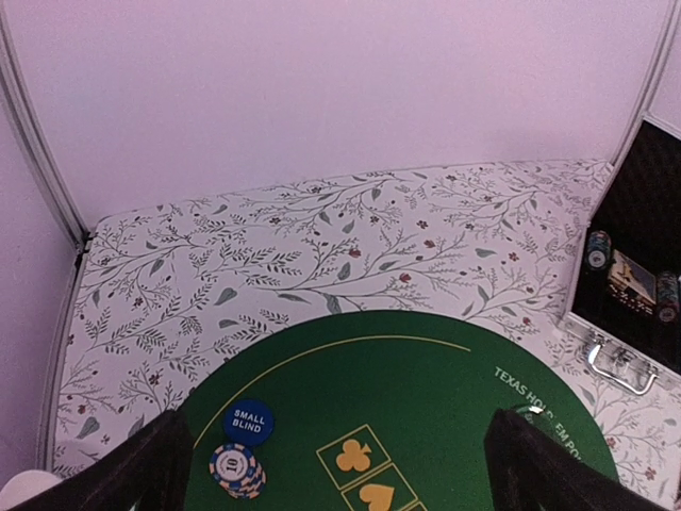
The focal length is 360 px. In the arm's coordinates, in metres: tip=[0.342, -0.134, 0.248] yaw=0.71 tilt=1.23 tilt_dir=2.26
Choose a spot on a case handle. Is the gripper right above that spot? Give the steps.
Case handle: at (594, 351)
Where the gripper would land: (327, 504)
Error right in the picture ≈ 0.328 m
Error up in the picture ≈ 0.136 m
Picture right, in the arm's axes = (cos(yaw), sin(yaw)) = (cos(0.71), sin(0.71)) = (0.758, 0.652)
Picture up, in the arm's axes = (-sin(yaw), cos(yaw)) = (-0.652, 0.758)
Move = error right × picture right + error up × picture up = 0.328 × (0.758, 0.652) + 0.136 × (-0.652, 0.758) = (0.160, 0.317) m
Goal = tip + move = (0.342, -0.134) + (0.160, 0.317) = (0.502, 0.183) m
Distance to move = √(0.160² + 0.317²) = 0.355 m
Lined up (within 0.02 m)? 0.355 ≥ 0.02, so no
